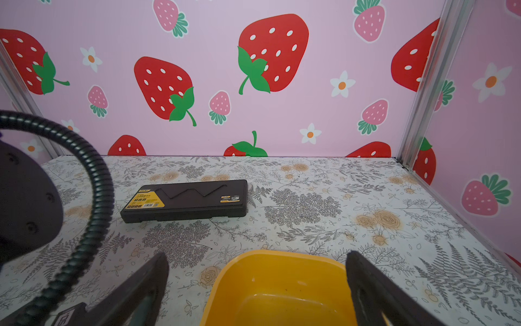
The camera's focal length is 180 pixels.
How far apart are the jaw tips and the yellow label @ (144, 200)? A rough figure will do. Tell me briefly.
369 mm in a straight line.

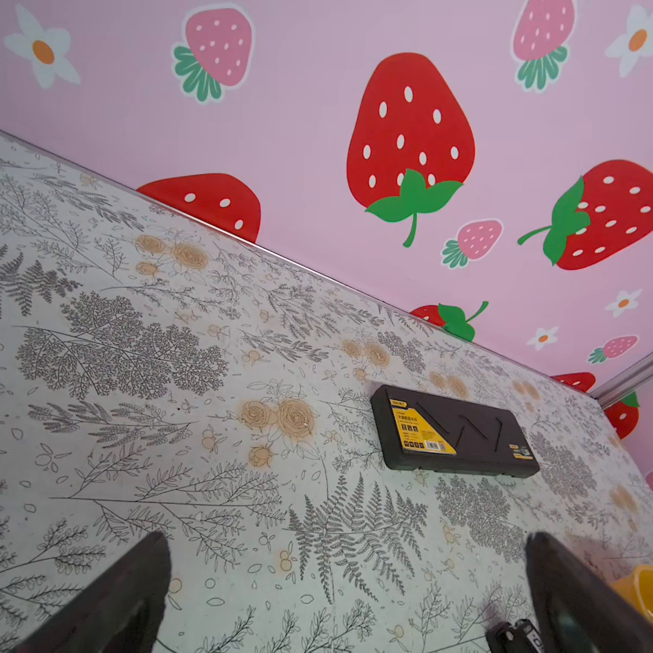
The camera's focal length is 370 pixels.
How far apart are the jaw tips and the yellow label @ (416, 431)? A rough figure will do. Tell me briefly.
326 mm in a straight line.

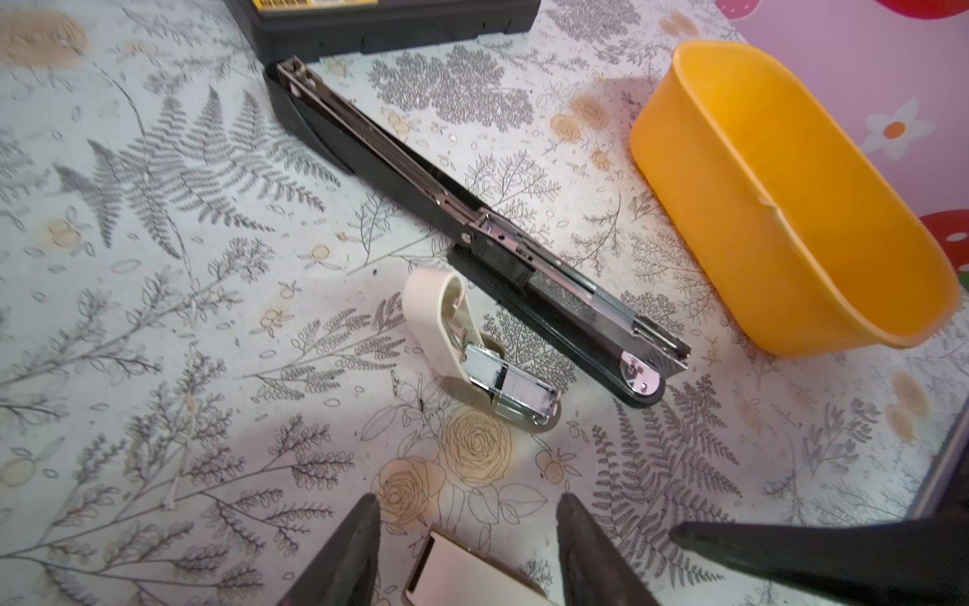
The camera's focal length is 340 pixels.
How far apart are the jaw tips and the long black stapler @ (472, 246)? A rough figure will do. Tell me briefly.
135 mm in a straight line.

